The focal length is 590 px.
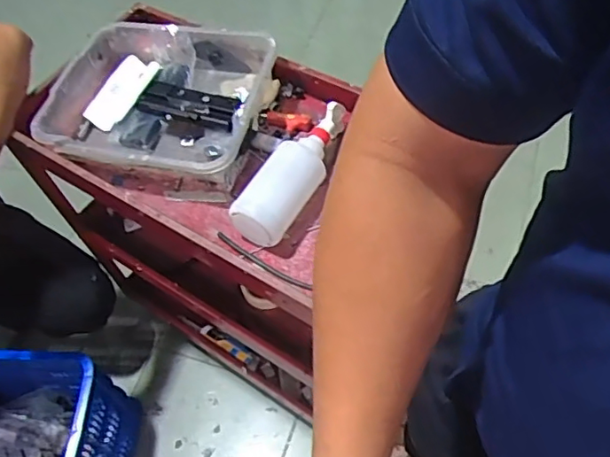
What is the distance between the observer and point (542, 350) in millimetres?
300

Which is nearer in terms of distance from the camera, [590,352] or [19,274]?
[590,352]

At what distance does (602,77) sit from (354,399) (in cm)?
22.2

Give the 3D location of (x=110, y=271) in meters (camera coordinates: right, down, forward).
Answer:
(-0.443, 0.098, 1.335)

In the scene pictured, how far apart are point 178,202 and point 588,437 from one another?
0.705 m

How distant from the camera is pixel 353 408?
34.7 cm

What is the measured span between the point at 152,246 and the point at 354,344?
83.7 cm

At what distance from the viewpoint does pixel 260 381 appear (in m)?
1.295

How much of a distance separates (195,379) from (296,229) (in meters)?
0.703

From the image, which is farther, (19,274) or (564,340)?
(19,274)

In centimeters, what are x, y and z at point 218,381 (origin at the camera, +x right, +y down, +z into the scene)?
(-20.4, 36.1, 138.4)

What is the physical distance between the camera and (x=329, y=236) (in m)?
0.341

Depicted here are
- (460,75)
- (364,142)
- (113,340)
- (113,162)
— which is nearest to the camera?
(460,75)

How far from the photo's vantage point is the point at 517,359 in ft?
1.087

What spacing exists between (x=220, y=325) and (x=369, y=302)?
76.5cm

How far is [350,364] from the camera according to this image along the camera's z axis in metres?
0.341

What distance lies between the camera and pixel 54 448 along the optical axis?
4.077 ft

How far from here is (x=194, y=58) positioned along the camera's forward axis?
985 mm

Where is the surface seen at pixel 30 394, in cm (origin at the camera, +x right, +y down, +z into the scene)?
(-60.2, 36.5, 128.6)

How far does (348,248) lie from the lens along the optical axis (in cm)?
32.4

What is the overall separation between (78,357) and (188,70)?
0.593 m

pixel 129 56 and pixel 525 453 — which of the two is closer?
pixel 525 453

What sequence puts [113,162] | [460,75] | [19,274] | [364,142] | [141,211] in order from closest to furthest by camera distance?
[460,75] < [364,142] < [141,211] < [113,162] < [19,274]
